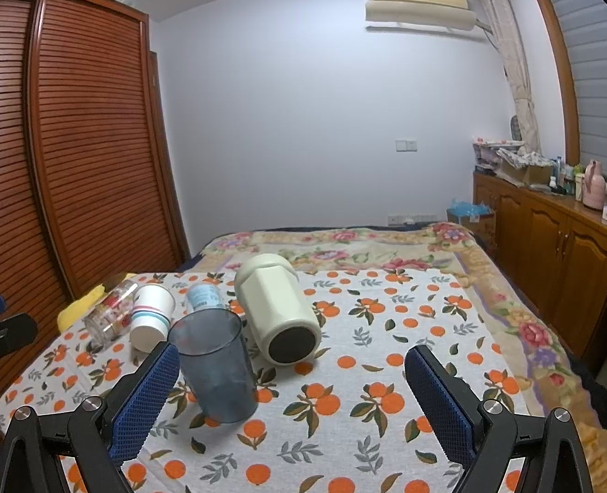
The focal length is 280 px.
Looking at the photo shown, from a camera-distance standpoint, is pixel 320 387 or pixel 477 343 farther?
pixel 477 343

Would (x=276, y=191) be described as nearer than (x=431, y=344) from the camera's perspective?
No

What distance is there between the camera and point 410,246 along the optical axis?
1262 mm

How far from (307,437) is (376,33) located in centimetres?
243.7

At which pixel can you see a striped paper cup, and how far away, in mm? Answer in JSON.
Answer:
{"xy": [151, 314], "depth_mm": 327}

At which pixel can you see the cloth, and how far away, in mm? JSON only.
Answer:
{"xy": [346, 420], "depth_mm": 224}

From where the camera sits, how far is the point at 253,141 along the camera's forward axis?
2141 mm

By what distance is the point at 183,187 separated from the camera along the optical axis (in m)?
2.346

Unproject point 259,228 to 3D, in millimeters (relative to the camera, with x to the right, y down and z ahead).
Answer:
(-375, -159, 2409)

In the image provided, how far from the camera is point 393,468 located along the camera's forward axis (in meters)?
0.169

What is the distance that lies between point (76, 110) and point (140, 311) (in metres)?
0.932

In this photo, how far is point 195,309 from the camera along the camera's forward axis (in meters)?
0.333

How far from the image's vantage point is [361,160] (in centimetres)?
210.8

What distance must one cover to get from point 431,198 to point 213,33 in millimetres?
2295

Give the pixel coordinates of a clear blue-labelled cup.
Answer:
(204,296)

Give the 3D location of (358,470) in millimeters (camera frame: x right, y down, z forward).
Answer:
(47, 179, 173)

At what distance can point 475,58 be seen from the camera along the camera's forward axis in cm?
163.0

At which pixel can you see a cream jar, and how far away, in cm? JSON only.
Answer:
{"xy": [277, 312], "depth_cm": 28.6}

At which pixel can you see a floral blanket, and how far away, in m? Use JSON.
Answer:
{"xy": [369, 245], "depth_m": 1.305}

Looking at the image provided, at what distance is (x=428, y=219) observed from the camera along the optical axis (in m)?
2.198

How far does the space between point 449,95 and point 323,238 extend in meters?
1.624

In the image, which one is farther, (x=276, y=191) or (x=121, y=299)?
(x=276, y=191)

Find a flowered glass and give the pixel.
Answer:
(111,312)
